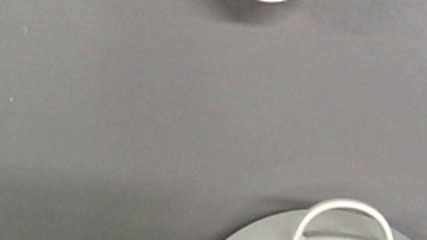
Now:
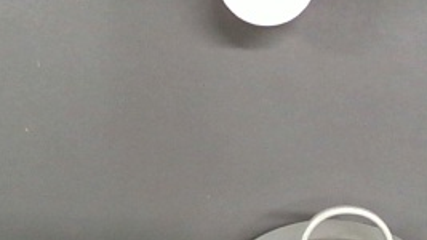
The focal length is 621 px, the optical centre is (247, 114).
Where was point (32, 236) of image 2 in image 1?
[14, 210]
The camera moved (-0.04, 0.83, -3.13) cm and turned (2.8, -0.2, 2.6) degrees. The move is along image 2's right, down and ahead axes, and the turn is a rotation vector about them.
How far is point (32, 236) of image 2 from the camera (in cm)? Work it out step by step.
In image 1: (14, 210)
Lens distortion: small
Corrected for the turn = (14, 210) rotated by (-2.8, 0.2, -2.6) degrees = (20, 252)
Parallax in y = 252 - 236 = 16 px
Pixels from centre = 252 - 114 = 138 px
Depth = (focal length × move down - pixels from centre × move ahead) / parallax = (621 × 0.83 - 138 × (-3.13)) / 16 = (515.43 - (-431.94)) / 16 = 947.37 / 16 = 59.2 cm
